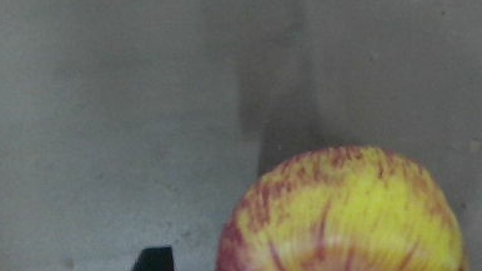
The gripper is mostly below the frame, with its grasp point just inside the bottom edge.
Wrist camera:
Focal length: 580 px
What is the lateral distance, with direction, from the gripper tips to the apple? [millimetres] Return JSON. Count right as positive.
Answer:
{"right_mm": -3}
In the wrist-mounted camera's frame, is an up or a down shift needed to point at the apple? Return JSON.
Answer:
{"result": "up"}
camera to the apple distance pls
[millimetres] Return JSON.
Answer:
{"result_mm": 125}
